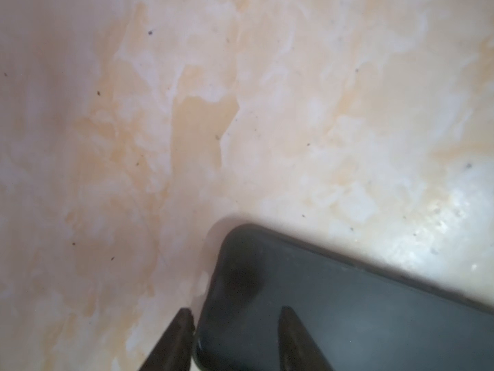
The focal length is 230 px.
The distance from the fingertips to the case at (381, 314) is 6.8 centimetres.
